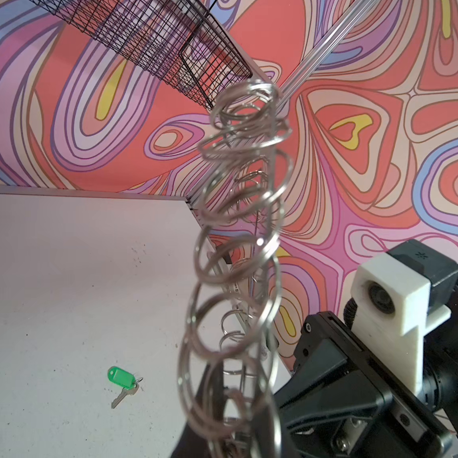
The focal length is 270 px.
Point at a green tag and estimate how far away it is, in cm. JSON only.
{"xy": [121, 377], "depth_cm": 45.1}
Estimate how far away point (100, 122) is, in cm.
57.0
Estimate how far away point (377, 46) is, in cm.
71.5
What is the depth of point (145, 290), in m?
0.60
